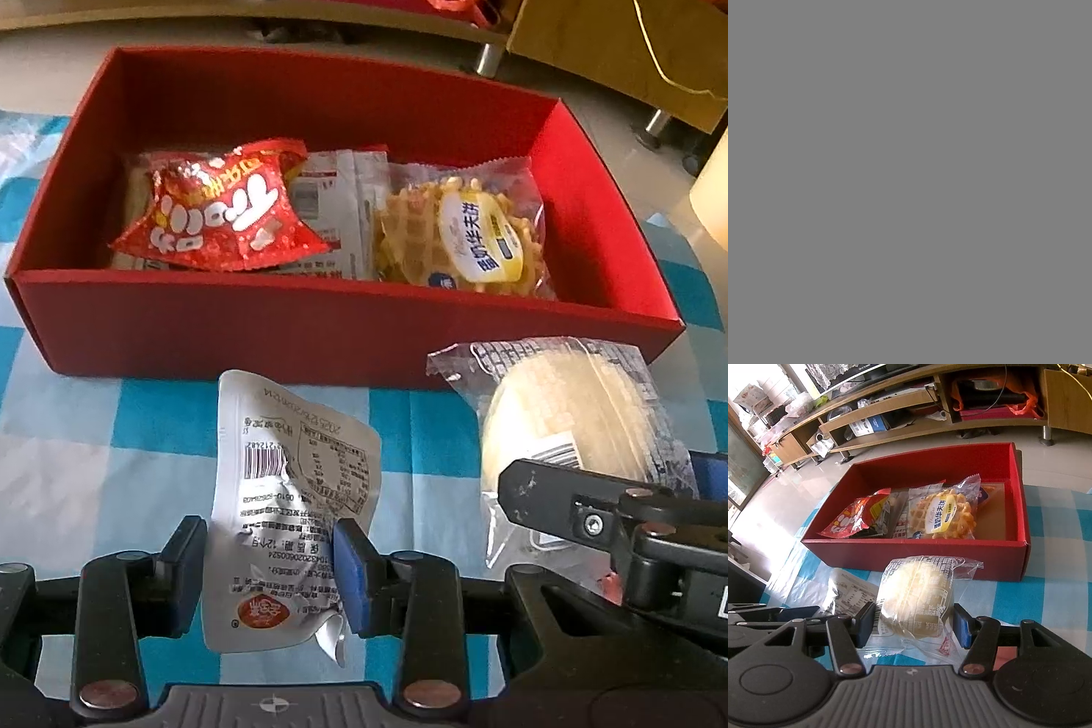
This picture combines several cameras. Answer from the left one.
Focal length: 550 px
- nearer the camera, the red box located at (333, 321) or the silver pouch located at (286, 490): the silver pouch
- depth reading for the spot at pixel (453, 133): 332 millimetres
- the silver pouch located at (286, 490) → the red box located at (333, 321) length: 76 millimetres
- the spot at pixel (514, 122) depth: 328 millimetres
